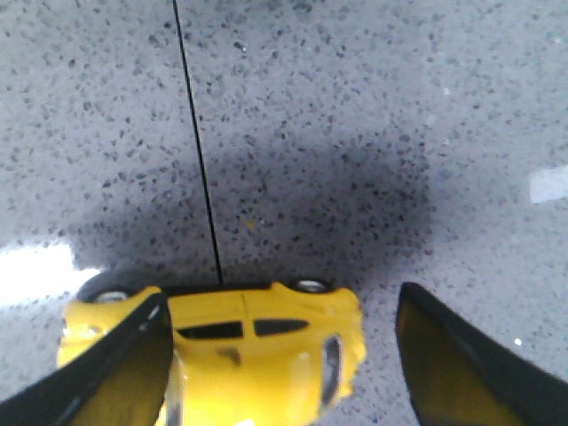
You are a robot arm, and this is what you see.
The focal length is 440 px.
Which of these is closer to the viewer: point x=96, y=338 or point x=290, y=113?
point x=96, y=338
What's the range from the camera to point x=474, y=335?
~86 millimeters
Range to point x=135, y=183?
~153 millimeters
